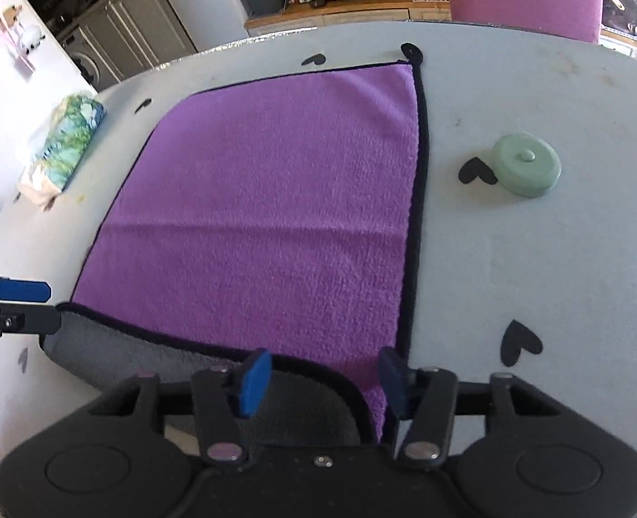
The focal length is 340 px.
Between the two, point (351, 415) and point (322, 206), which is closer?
point (351, 415)

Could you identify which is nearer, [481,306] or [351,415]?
[351,415]

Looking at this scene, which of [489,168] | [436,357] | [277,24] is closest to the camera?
[436,357]

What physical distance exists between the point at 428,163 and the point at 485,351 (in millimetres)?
132

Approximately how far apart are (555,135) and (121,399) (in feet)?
1.001

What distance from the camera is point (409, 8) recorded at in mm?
1413

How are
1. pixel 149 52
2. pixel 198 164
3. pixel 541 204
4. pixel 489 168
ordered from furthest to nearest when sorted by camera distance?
1. pixel 149 52
2. pixel 198 164
3. pixel 489 168
4. pixel 541 204

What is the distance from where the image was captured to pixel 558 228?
17.3 cm

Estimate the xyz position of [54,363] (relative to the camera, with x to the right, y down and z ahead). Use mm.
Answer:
(-255, 97, 237)

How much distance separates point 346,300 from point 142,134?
346 mm

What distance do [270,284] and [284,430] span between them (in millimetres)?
89

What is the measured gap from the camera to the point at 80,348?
0.209m

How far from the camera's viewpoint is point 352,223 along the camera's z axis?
0.209 metres

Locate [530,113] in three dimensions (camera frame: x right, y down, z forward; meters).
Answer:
(0.173, -0.122, 0.219)

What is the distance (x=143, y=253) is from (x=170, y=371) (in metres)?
0.114

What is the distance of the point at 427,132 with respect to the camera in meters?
0.230

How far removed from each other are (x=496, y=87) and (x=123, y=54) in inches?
114.17

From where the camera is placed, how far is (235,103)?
1.030 feet

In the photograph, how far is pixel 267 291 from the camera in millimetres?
204

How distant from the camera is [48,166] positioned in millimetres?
337

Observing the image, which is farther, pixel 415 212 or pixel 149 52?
pixel 149 52

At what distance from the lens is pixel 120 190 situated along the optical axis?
31.0cm

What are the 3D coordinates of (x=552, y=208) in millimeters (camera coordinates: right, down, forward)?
(152, -35, 180)
